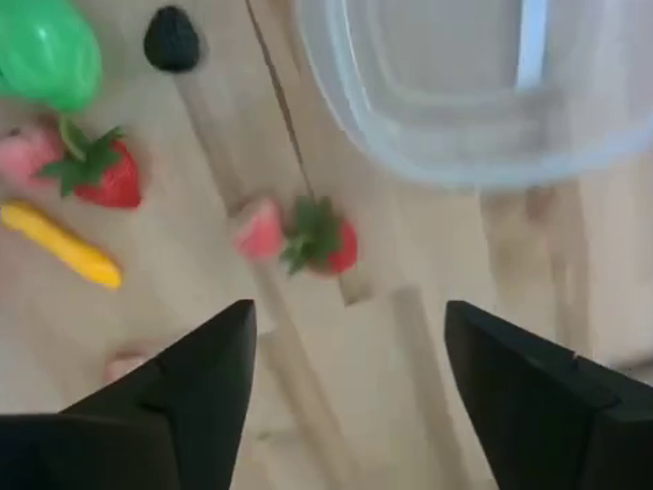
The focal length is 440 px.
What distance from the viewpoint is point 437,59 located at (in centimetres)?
21.6

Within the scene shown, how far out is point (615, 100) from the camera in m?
0.234

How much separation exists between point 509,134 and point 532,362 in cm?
18.9

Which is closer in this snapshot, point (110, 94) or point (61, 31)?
point (61, 31)

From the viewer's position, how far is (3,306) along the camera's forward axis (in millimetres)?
240

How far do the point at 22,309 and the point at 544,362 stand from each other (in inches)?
10.50

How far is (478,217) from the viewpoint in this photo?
25.0cm

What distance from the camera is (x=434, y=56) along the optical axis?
0.216 m

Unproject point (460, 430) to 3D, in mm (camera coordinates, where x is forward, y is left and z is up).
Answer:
(303, -92, -128)

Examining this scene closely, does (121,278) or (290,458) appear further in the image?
(290,458)

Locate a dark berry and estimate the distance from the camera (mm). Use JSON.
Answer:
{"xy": [170, 40], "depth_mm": 187}

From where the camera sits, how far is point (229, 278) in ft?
0.813

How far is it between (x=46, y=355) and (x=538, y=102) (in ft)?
1.007

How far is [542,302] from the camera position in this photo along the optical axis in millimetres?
275

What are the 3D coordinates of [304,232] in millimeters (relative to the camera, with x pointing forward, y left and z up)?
(228, 12, 7)

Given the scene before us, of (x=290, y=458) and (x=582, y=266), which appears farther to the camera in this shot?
(x=290, y=458)

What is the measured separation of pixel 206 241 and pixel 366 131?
0.339 feet

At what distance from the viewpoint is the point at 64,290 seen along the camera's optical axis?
0.241 m
